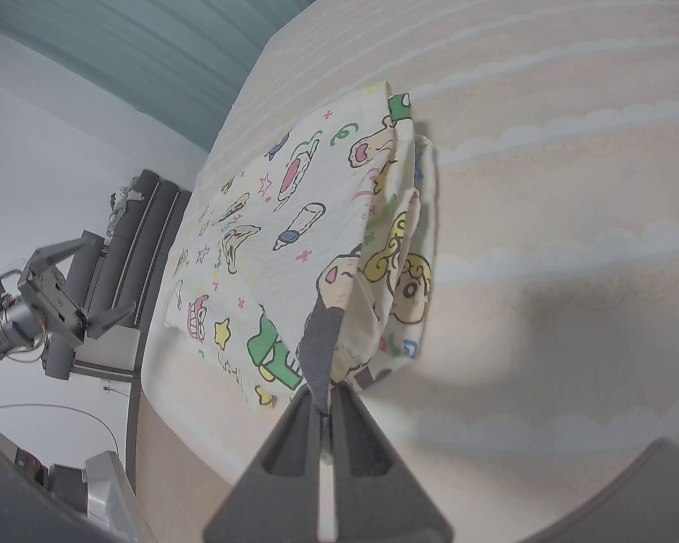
distance camera the spot at (258, 199)
Give it in inches. Just the number.

7.5

Find the distance between the spot at (202, 144) and the spot at (371, 339). Give it in inches. Just the number.

95.2

Say how far the spot at (527, 372) is from the spot at (405, 137). Give it in inches. Just the number.

5.1

Depth reading at the spot at (371, 339)? Give it in inches. Just the number.

3.9

Let me know whether the spot at (202, 144) is farther from the camera than 30 inches. True or false?

true

Range to the spot at (405, 137)? Give it in inches. Just the number.

4.8

